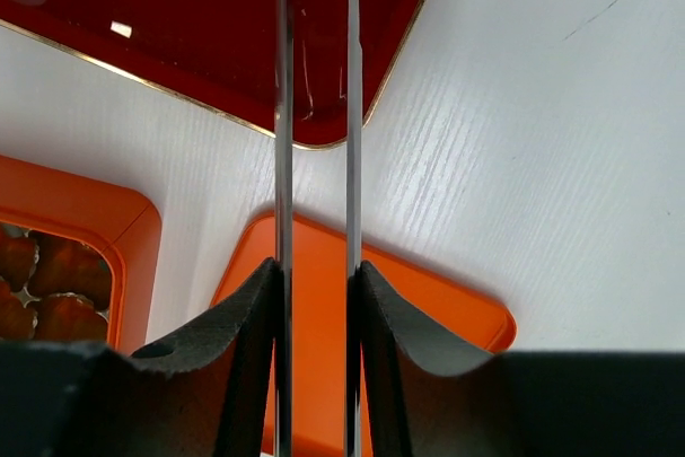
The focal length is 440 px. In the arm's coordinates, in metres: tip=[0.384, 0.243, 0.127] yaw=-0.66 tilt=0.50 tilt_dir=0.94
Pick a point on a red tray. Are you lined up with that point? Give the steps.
Red tray: at (196, 11)
Going straight down, the gripper lands at: (324, 177)
Error right in the picture ≈ -0.063 m
Error up in the picture ≈ 0.084 m
Picture right, in the arm's axes = (cos(yaw), sin(yaw)) = (cos(-0.66), sin(-0.66)) = (0.790, -0.613)
Picture up, in the arm's axes = (-sin(yaw), cos(yaw)) = (0.613, 0.790)
Move = error right × picture right + error up × picture up = -0.063 × (0.790, -0.613) + 0.084 × (0.613, 0.790) = (0.002, 0.105) m
Target = tip + move = (0.384, 0.243) + (0.002, 0.105) = (0.386, 0.348) m
Length of the move = √(0.002² + 0.105²) = 0.105 m
Lined up (within 0.02 m)? 0.105 ≥ 0.02, so no
